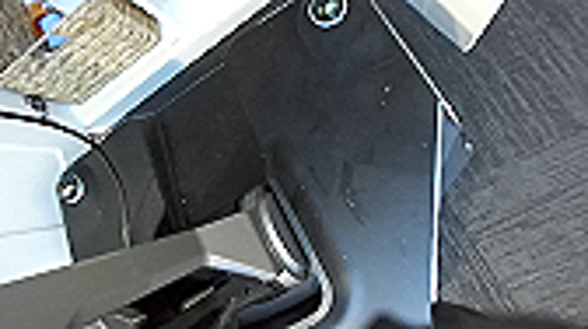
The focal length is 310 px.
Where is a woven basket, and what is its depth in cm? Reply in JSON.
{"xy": [110, 29], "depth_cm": 64.0}
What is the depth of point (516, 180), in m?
0.60
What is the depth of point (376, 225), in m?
0.38
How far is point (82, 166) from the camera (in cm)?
57.6
